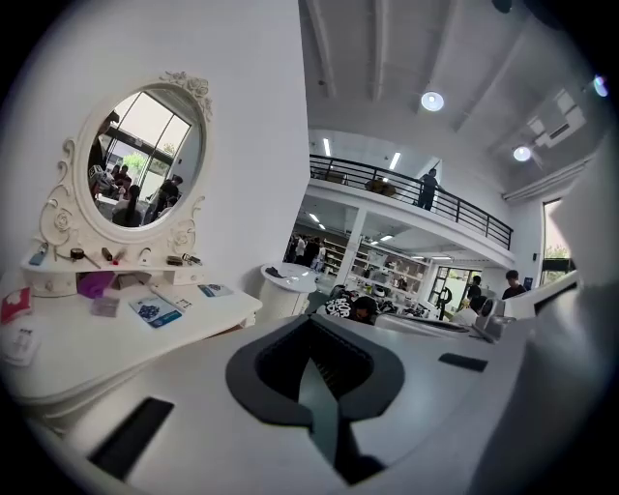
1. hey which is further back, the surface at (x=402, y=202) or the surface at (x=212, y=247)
the surface at (x=402, y=202)
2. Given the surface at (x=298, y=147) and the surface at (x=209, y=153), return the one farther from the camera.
the surface at (x=298, y=147)
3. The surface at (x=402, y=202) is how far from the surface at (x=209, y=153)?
3.77 m
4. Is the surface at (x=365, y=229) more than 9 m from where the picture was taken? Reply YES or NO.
NO
